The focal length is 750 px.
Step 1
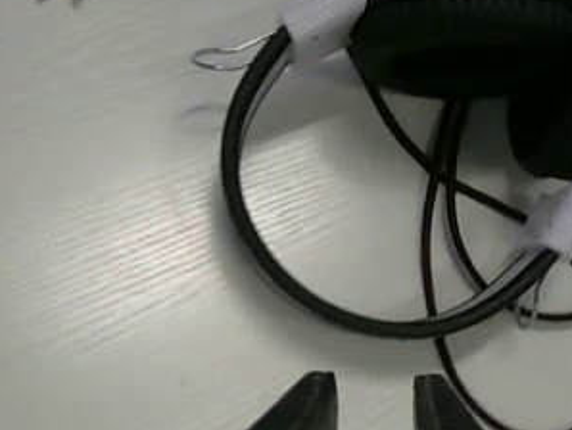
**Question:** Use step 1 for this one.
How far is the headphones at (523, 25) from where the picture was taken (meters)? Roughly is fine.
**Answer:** It's 0.29 metres away.

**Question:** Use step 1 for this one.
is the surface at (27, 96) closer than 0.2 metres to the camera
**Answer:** Nope.

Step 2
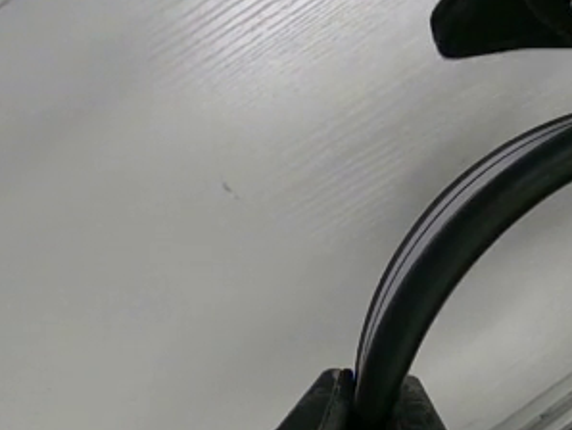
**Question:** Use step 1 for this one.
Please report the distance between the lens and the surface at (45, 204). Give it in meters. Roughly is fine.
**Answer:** 0.32 metres, roughly.

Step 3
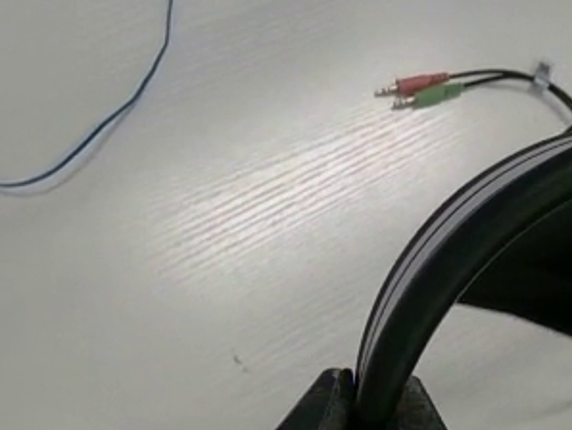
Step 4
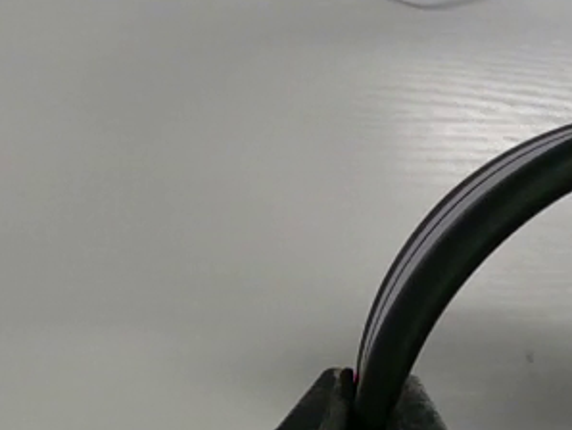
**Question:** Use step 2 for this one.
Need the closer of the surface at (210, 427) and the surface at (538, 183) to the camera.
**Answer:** The surface at (538, 183) is closest.

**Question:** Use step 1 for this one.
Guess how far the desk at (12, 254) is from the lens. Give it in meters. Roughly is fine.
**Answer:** 0.32 metres or so.

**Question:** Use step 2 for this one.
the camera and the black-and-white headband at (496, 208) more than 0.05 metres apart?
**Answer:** Yep.

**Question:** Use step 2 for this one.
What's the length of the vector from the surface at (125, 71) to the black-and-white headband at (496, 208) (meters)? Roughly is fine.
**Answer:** Approximately 0.32 metres.

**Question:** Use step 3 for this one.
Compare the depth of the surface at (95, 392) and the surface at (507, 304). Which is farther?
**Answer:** My answer is the surface at (95, 392).

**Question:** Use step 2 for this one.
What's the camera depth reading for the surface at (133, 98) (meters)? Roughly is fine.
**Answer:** It's about 0.40 metres away.

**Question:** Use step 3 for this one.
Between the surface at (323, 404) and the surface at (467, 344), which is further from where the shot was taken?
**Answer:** The more distant is the surface at (467, 344).

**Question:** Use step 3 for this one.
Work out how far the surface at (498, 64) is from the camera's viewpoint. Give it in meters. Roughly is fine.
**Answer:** Approximately 0.50 metres.

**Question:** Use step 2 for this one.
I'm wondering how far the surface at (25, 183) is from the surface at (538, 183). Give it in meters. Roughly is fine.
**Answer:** Close to 0.34 metres.

